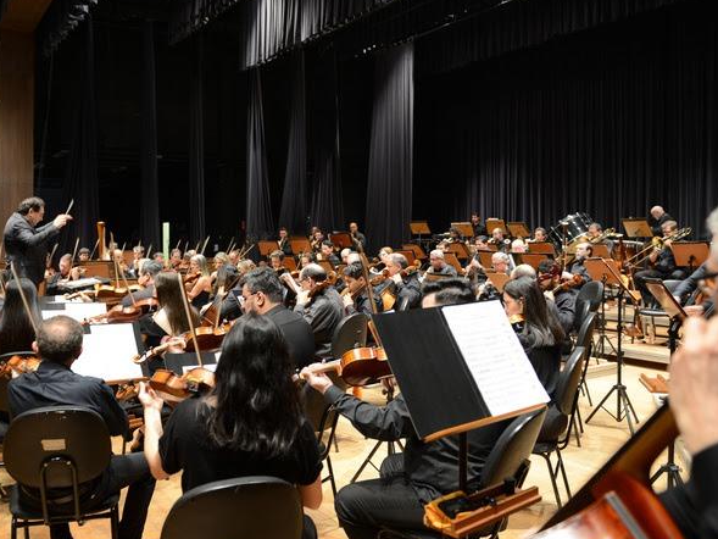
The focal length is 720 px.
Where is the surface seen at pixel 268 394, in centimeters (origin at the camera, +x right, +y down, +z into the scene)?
(-29, 40, 230)

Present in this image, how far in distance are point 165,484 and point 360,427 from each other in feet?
7.50

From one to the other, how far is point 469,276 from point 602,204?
7.66 m

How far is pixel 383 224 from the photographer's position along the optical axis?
1675 centimetres

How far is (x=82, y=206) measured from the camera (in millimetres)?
13638

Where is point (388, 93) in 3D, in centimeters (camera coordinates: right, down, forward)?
(67, -410, 1663)

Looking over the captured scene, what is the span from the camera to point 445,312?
2.39 metres

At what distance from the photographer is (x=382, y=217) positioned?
16789 mm

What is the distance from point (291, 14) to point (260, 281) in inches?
342

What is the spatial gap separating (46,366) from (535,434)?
2.09 metres

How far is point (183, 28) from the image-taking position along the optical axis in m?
13.7

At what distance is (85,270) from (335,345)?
204 inches

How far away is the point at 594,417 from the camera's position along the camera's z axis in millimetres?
6263

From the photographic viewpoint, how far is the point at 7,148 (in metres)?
11.4

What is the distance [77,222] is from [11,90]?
10.6 feet

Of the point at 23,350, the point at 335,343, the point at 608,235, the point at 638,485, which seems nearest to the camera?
the point at 638,485

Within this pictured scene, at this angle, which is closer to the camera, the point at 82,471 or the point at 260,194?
the point at 82,471

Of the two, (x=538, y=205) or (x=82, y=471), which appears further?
(x=538, y=205)

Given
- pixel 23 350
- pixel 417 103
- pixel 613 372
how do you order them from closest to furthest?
pixel 23 350 < pixel 613 372 < pixel 417 103

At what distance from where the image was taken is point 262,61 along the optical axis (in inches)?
533

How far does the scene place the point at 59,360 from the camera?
3.12 metres

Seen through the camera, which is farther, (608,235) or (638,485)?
(608,235)

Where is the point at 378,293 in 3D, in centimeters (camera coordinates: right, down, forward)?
(21, 27, 809)
